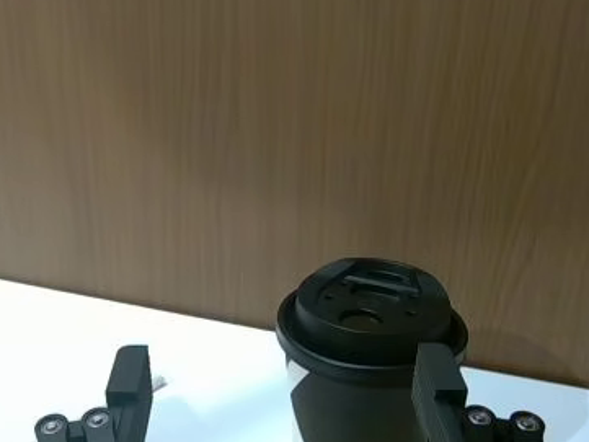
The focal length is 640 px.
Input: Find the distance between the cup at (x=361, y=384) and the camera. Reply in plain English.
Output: Estimated at 27 cm.
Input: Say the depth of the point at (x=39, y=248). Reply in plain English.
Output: About 51 cm.
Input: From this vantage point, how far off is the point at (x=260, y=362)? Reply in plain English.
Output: Somewhere near 44 cm.
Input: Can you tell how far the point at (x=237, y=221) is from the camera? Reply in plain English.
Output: That's 45 cm.
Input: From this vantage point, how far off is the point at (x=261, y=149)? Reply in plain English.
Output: Its depth is about 43 cm.
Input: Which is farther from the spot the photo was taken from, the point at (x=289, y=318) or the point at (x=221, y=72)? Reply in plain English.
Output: The farther one is the point at (x=221, y=72).
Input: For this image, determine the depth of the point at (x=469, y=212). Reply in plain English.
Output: 41 cm, roughly.
